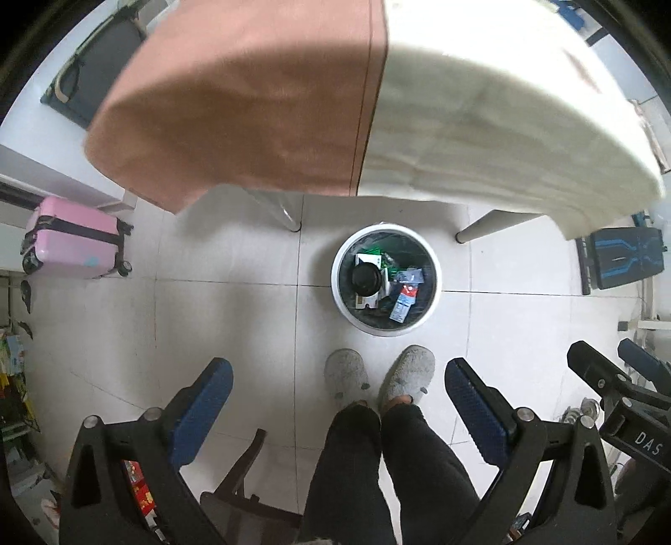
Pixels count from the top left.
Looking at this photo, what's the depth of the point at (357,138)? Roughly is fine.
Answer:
~23cm
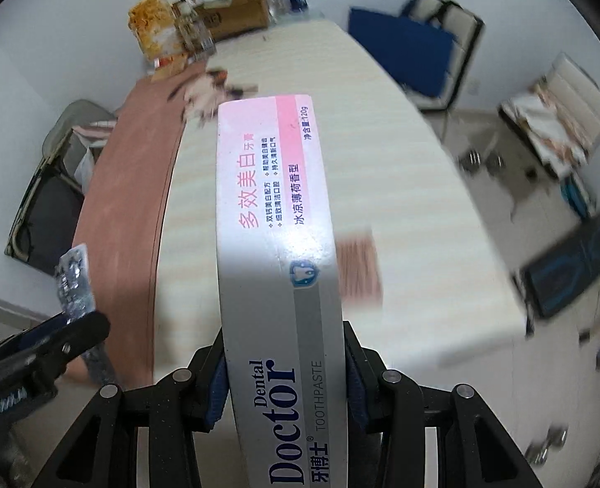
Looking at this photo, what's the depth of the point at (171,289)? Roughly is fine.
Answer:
~28cm
